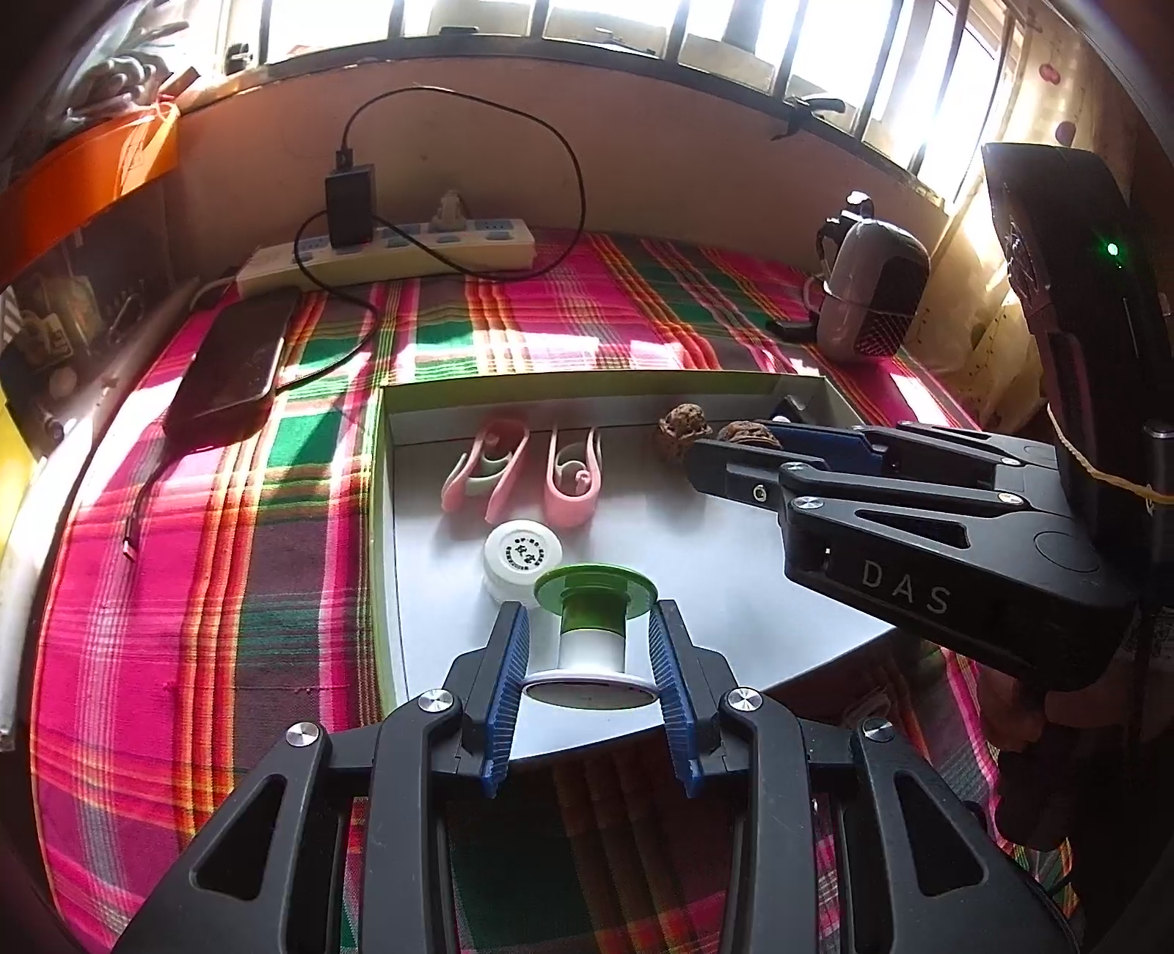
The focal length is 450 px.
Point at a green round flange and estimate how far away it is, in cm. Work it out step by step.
Pixel: (588, 594)
Opposite edges: (534, 595), (654, 602)
Size in the image = sqrt((654 - 534)^2 + (602 - 595)^2) = 120 px
Real size: about 3.1 cm
Depth = focal length * real size / size in the image = 450 * 3.1 / 120 = 11.6 cm
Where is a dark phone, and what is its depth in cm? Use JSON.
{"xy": [221, 402], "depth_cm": 17.8}
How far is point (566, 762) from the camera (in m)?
0.125
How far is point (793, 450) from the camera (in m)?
0.158
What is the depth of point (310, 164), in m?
0.288
